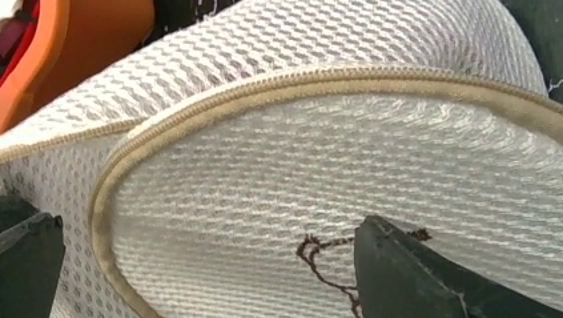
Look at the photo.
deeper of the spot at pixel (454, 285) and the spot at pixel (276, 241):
spot at pixel (276, 241)
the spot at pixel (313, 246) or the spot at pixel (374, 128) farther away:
spot at pixel (313, 246)
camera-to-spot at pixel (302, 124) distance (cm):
13.3
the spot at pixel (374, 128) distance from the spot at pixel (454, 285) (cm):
4.6
